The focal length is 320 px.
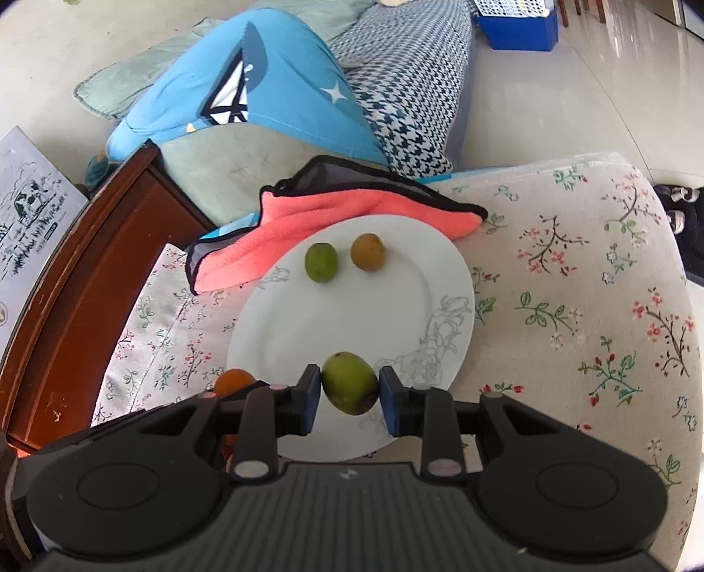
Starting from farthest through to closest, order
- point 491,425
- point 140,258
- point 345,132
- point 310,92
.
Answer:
point 140,258
point 345,132
point 310,92
point 491,425

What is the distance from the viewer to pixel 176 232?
45.3cm

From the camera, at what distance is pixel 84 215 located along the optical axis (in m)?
0.31

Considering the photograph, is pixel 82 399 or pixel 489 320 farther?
pixel 82 399

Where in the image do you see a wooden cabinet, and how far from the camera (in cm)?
(97,273), 34.2 cm

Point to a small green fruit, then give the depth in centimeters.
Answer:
[320, 262], 26.4 centimeters

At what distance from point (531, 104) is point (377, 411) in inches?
43.85

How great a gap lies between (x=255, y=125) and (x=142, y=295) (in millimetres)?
270

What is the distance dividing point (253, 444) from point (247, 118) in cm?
33.8

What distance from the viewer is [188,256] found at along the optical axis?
0.40 m

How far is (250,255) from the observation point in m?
0.33

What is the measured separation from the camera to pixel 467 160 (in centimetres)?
81.1

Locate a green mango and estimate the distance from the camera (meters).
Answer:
(350,383), 0.131 meters

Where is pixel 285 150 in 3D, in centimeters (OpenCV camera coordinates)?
(-6.9, -16.4, 33.8)

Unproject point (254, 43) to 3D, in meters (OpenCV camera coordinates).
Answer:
(-0.086, -0.236, 0.230)

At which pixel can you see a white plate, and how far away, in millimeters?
[299, 325], 264 millimeters

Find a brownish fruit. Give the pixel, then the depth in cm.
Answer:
(368, 251), 24.6 cm

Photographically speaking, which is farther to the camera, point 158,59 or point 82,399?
point 158,59

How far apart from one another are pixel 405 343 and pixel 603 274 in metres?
0.15

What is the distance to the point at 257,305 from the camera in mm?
294

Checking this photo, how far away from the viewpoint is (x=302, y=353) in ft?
0.81

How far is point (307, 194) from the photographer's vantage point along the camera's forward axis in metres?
0.30
